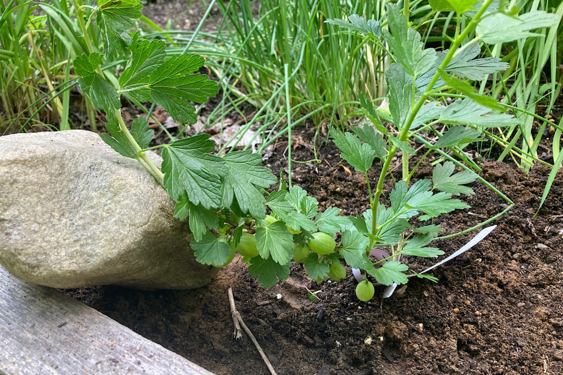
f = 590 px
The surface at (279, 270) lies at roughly 50.7 centimetres from the camera.
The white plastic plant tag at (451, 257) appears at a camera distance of 55.2 centimetres.
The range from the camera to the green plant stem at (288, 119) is 63.3 centimetres.
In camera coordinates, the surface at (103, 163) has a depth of 51.5 centimetres.
